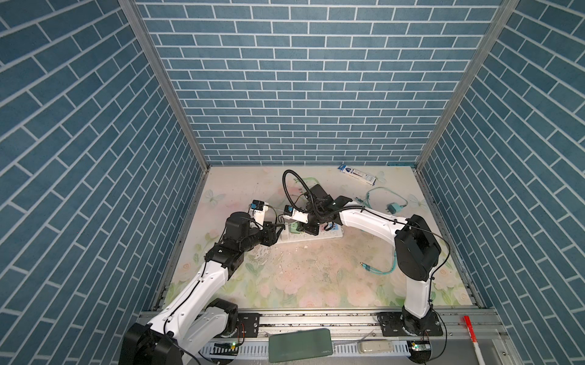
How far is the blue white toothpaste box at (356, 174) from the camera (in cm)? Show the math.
Physical size ≈ 20.8 cm
Edges: (338, 167), (375, 181)
Size in pixels = √((375 - 338)² + (181 - 167)²) = 40 px
Focal length ≈ 220 px
Depth = focal length · physical size / size in pixels = 220 · 20.8 / 40 = 114.4 cm
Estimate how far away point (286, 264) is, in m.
0.893
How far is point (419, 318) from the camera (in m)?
0.632
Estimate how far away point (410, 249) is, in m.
0.493
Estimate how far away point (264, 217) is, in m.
0.731
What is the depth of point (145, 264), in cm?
80.0
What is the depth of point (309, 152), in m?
1.214
